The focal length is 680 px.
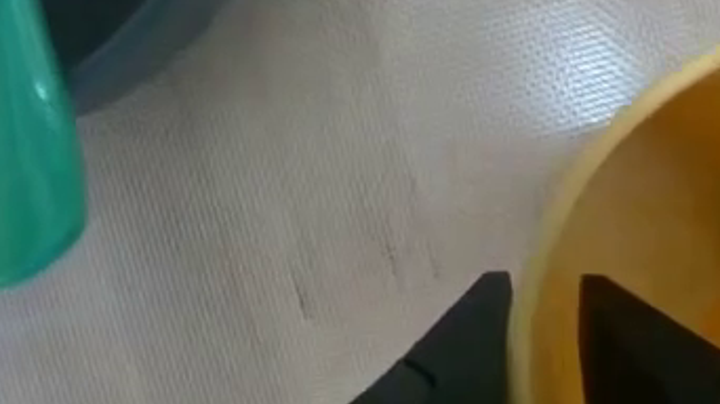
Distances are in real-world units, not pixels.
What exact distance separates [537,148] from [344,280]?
2.44 inches

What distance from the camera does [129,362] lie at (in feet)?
0.64

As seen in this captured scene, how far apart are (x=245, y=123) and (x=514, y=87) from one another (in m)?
0.07

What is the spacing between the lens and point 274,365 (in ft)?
0.62

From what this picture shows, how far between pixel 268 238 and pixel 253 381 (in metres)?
0.04

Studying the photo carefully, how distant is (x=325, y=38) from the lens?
0.18 m

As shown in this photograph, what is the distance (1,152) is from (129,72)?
2.8 cm

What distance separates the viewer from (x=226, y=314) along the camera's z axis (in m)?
0.19

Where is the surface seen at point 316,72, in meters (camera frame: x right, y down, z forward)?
(-0.011, -0.034, 0.184)

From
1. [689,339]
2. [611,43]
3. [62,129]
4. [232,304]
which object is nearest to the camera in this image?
[689,339]

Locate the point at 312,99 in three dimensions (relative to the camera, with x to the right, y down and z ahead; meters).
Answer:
(-0.012, -0.027, 0.184)

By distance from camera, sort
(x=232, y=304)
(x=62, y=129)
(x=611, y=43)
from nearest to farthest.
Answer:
(x=62, y=129)
(x=611, y=43)
(x=232, y=304)

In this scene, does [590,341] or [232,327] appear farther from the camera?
[232,327]

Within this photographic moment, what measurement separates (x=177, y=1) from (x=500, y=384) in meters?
0.08

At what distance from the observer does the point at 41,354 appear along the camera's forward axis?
0.20 meters

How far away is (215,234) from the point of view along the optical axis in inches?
7.50

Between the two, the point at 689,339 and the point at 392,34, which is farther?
the point at 392,34

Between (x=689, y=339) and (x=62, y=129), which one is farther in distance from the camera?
(x=62, y=129)

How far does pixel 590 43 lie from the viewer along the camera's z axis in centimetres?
17.1

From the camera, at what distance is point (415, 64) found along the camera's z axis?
0.18 meters

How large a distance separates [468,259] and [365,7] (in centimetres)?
7.2

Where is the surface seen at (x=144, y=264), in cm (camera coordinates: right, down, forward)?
(-5.6, 1.6, 19.4)

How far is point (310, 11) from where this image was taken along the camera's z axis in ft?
0.60
